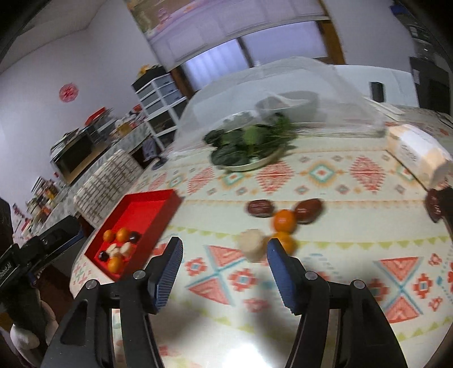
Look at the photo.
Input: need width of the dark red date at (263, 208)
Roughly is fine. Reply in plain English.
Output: 3 centimetres
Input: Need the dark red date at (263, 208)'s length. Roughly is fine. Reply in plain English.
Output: I make the dark red date at (263, 208) about 4 centimetres.
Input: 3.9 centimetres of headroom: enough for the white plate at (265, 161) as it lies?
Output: Yes
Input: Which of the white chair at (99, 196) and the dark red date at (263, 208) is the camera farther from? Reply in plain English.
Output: Farther: the white chair
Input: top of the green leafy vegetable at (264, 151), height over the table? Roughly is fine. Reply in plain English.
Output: Its top is 4 centimetres up.
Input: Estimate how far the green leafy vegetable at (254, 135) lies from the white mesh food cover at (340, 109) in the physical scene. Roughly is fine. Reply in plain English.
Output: Roughly 23 centimetres in a straight line.
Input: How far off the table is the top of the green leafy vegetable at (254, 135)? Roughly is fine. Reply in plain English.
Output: It reaches 7 centimetres.
